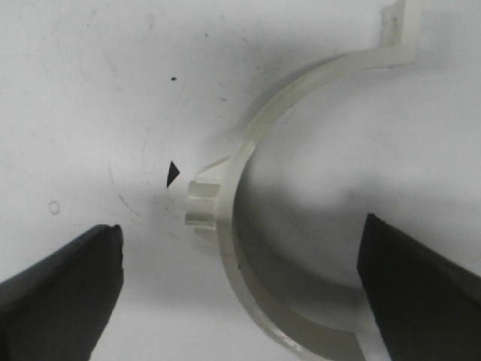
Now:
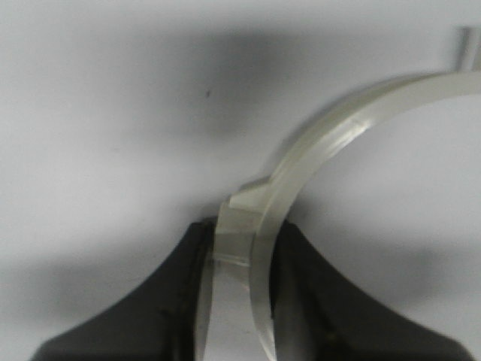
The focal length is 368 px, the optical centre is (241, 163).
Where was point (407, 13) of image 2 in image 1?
out of view
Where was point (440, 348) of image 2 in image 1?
on the gripper
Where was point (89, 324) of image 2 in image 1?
on the gripper
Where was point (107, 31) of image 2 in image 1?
out of view
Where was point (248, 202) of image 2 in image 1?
moved
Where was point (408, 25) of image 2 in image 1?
out of view
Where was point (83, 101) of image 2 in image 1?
out of view
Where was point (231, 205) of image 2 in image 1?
moved
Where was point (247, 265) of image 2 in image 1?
moved
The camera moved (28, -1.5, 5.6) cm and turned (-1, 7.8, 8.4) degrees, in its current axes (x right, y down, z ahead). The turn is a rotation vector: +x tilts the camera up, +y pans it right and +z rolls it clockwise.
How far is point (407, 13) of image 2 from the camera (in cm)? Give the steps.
In image 1: out of view, so can't triangulate
Depth ≈ 11.5 cm
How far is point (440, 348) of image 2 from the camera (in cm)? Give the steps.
In image 1: it moves with the camera, so can't triangulate
Depth ≈ 6.1 cm
